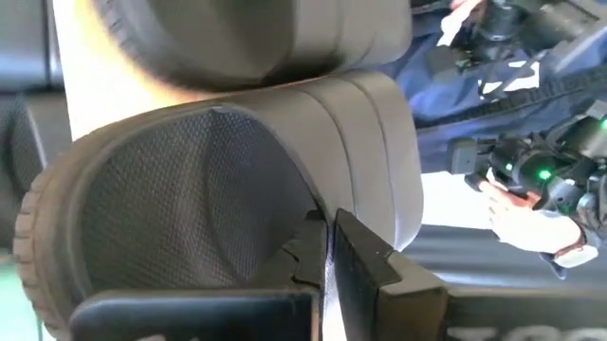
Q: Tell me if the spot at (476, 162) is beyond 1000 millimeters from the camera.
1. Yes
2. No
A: 2
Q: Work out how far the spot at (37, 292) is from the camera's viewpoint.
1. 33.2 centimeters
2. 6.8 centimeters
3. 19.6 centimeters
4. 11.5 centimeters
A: 2
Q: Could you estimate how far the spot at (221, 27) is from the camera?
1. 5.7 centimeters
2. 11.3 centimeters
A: 2
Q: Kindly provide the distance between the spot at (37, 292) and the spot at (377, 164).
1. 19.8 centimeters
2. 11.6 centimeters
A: 2
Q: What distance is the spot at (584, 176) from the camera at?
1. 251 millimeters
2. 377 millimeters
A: 2
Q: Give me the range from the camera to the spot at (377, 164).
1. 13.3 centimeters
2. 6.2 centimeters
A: 1
